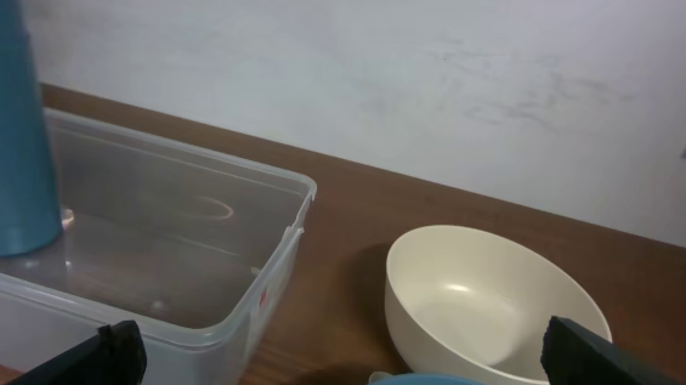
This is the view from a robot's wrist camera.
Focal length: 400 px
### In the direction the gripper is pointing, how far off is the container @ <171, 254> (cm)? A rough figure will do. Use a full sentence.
Only counting the approach direction, the container @ <171, 254> is forward of the fingertip plane by 24 centimetres.

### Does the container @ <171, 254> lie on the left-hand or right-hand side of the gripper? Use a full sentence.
With the gripper as reference, the container @ <171, 254> sits to the left.

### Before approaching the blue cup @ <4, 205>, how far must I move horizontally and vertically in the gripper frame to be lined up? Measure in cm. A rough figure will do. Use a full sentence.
The sideways and vertical offset from the gripper's axis to the blue cup @ <4, 205> is 26 centimetres to the left and 6 centimetres down.

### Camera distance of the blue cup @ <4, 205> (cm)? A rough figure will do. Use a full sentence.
The distance between the lens and the blue cup @ <4, 205> is 30 centimetres.

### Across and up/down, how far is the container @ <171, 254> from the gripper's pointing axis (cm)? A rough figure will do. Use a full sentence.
The in-plane displacement from the gripper axis to the container @ <171, 254> amounts to 15 centimetres to the left and 13 centimetres down.

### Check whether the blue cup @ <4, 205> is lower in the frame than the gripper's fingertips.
No.

